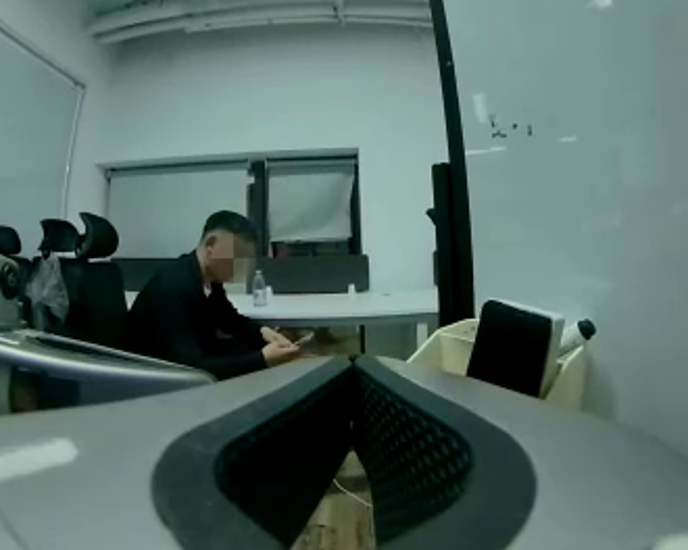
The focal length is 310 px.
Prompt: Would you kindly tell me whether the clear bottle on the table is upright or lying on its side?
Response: The bottle is standing upright.

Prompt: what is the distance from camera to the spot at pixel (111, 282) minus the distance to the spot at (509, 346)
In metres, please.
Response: 0.95

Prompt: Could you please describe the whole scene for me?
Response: This is an indoor room that looks like an office, with pale walls, a white table, some dark chairs and a whiteboard-like panel on the right. A person in dark clothing sits looking down at something held in their hands. Dark gripper fingers fill the lower part of the view, and a cream-coloured bin holding a few items is off to the right.

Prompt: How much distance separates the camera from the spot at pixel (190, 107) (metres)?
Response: 2.03

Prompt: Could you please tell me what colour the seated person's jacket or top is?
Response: Black or very dark

